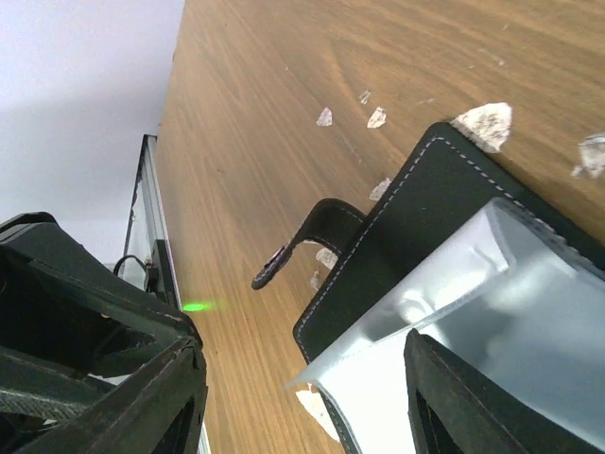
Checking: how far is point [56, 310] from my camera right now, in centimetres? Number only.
13.5

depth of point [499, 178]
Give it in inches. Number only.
3.6

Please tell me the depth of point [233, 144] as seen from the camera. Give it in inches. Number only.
10.1

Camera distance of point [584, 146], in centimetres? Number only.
7.9

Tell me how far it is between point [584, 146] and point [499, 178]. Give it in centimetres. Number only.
1.8

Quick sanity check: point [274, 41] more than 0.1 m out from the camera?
yep

